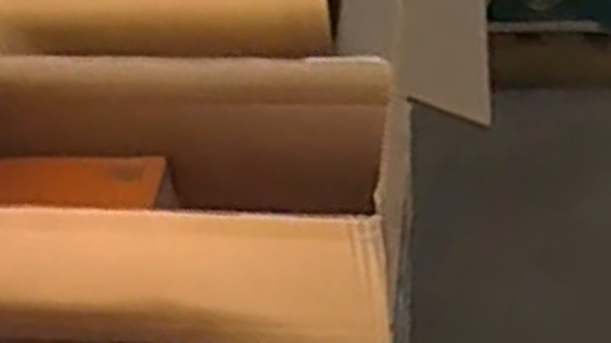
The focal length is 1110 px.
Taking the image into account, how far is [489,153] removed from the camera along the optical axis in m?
1.864

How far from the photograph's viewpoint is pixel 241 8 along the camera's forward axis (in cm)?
102.4

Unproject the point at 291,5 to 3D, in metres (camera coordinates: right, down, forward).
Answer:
(-0.013, -0.150, 1.013)

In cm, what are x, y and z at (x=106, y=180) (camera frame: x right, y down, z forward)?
(-19.4, 0.9, 108.6)

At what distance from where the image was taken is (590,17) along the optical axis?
1.960 meters

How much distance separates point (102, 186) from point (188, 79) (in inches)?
6.91

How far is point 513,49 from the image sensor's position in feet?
6.547

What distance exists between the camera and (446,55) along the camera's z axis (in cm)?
112.5

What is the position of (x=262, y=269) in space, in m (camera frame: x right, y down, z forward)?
(-0.031, 0.070, 0.794)

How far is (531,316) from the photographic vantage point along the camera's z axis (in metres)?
1.637

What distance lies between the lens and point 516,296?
5.435 ft

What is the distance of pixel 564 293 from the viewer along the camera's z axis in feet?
5.500

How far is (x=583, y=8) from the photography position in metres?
1.954

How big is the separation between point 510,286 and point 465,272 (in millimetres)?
71

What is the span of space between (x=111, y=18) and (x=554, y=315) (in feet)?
2.887
